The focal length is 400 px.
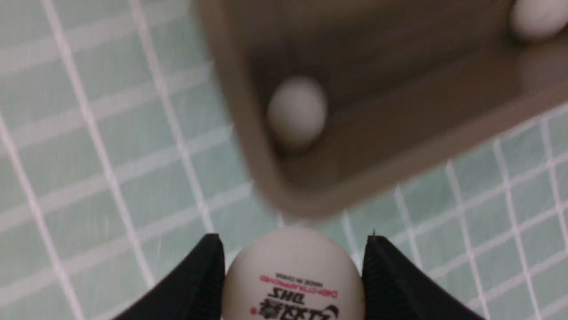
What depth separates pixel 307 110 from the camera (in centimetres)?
24.6

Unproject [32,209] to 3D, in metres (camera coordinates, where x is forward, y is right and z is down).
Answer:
(0.223, -0.140, 0.024)

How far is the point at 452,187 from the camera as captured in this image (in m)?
0.305

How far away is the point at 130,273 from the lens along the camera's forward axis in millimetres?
246

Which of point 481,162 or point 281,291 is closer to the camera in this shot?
point 281,291

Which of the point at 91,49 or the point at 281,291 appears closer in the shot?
the point at 281,291

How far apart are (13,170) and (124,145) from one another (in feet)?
0.188

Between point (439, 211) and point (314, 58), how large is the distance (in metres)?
0.153

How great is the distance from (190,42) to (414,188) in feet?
0.607

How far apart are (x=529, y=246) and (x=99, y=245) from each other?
0.334 metres

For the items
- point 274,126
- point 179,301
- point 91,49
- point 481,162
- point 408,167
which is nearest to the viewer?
point 179,301

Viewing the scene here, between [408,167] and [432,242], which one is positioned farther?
[432,242]

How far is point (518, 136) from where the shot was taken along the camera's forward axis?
0.313 metres

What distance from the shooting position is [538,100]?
0.194 m

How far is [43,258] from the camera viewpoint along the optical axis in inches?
9.06

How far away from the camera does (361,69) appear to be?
0.258 m

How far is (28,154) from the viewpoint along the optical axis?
215 millimetres

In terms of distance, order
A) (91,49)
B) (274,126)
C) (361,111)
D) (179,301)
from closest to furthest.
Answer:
(179,301)
(91,49)
(274,126)
(361,111)

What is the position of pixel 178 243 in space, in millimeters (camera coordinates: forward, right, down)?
(251, -67, 49)

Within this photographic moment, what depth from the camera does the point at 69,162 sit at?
0.222 metres

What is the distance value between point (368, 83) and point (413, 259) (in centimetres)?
14.0

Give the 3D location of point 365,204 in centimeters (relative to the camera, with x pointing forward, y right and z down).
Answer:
(28.5, 5.7, 2.8)

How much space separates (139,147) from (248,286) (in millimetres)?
158
